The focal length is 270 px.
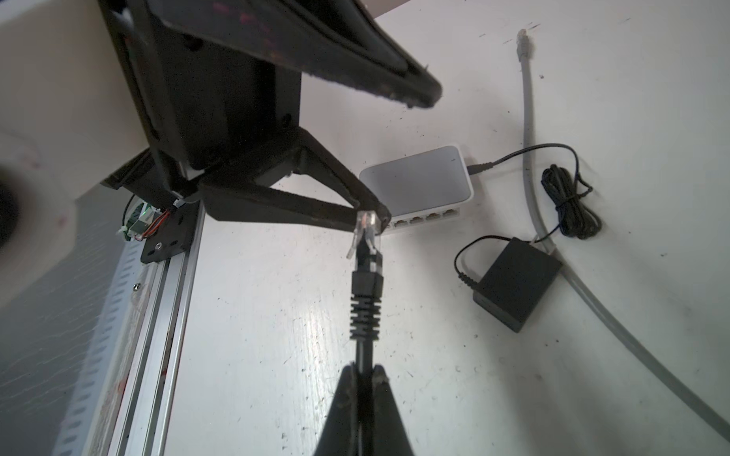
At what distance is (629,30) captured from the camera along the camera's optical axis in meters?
0.289

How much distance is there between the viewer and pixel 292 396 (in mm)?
212

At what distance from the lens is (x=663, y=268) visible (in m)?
0.178

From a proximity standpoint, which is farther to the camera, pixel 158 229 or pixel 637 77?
pixel 158 229

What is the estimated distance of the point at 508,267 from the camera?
184 mm

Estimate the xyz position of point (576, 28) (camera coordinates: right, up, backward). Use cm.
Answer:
(25.1, 22.2, -31.5)

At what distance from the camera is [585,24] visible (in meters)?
0.315

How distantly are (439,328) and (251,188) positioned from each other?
0.162 m

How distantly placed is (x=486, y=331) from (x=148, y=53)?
224 millimetres

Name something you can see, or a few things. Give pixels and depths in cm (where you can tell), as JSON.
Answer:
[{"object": "white switch", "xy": [416, 182], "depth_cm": 24.9}, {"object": "clear plug", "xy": [367, 235]}, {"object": "black power adapter", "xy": [515, 281], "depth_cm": 17.8}, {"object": "loose grey cable", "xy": [530, 157]}]

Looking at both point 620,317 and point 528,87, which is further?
point 528,87

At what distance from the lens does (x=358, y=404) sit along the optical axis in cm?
8.1

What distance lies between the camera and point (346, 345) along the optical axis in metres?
0.218

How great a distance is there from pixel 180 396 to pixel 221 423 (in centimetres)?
5.7

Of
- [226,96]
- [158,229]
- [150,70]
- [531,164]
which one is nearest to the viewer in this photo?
[150,70]

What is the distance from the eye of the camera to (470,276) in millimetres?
214

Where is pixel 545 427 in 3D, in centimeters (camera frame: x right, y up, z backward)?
(10.6, -11.0, -15.8)

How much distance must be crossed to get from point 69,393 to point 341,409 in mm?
390
